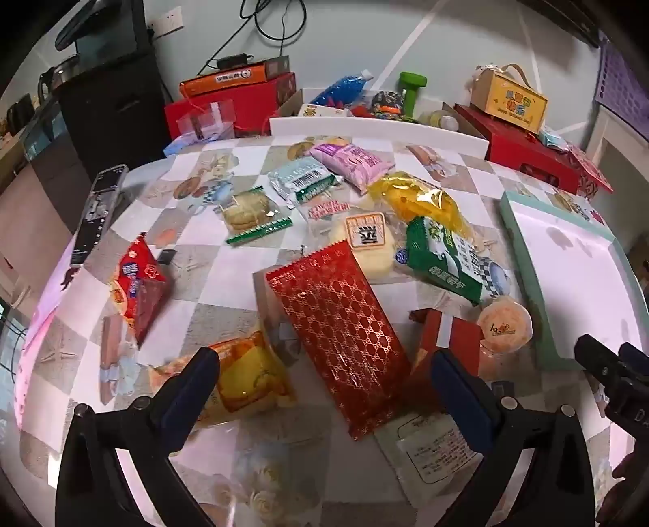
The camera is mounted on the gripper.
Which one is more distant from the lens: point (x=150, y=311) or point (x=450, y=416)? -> Point (x=150, y=311).
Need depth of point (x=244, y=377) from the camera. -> About 131mm.
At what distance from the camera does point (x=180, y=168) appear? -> About 333mm.
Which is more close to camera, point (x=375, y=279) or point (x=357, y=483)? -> Point (x=357, y=483).
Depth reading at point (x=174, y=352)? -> About 170mm.
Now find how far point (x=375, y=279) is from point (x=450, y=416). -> About 126mm.
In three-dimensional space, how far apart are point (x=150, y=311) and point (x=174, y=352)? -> About 41mm.
